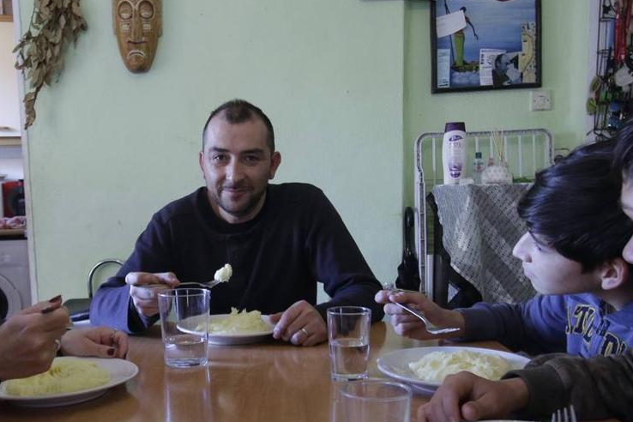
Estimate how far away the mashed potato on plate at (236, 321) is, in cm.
163.7
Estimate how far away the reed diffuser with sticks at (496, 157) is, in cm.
340.4
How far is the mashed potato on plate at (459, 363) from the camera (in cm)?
120.6
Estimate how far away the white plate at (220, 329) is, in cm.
159.5
